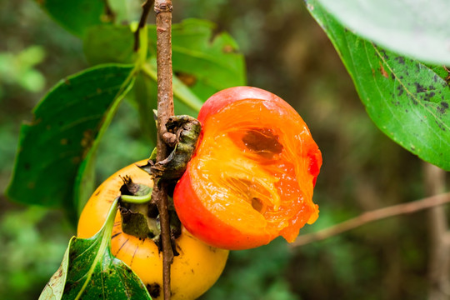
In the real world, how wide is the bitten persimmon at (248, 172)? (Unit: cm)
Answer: Approx. 5.8 cm.
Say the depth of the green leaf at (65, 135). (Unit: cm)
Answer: Approx. 33.1 cm.
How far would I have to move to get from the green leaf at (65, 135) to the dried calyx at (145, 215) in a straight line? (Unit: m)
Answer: Approx. 0.100 m.
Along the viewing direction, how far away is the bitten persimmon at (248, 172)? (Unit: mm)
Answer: Approx. 244 mm.
